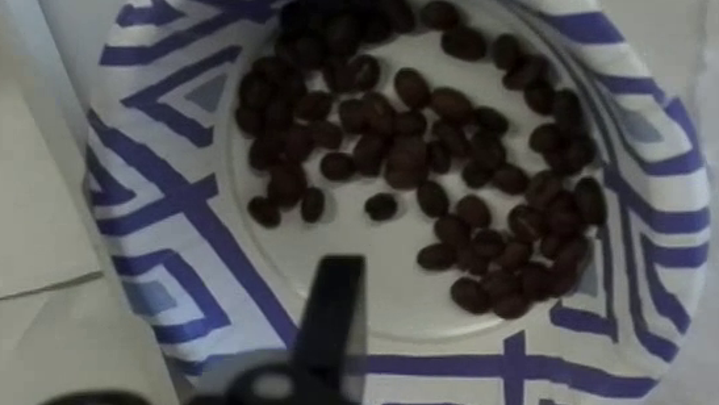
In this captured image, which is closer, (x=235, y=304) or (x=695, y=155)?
(x=695, y=155)

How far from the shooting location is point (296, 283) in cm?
27.5

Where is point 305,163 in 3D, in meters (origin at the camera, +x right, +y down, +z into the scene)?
(-0.014, -0.010, 0.263)

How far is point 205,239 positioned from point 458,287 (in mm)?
69

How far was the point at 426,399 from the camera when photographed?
26.1 centimetres

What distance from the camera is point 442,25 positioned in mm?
234

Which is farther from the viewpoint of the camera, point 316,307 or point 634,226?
point 634,226

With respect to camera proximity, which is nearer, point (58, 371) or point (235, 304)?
point (235, 304)

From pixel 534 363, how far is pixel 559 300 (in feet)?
0.058

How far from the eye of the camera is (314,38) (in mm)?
243

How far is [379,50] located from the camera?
0.799 ft

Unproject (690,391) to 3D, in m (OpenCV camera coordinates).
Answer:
(0.088, 0.050, 0.249)

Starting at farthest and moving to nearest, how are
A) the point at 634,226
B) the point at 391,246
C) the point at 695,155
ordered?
the point at 391,246 > the point at 634,226 > the point at 695,155

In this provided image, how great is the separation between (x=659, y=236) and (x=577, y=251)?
39mm

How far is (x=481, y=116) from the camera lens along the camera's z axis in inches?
9.36

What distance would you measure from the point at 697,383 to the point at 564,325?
4.0cm

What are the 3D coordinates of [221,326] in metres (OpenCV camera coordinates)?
(-0.036, 0.033, 0.261)

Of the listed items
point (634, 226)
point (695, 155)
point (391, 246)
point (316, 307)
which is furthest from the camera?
point (391, 246)

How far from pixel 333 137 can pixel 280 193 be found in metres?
0.024

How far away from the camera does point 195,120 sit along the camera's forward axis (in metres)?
0.253

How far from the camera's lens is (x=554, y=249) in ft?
0.796

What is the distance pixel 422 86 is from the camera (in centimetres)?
24.1
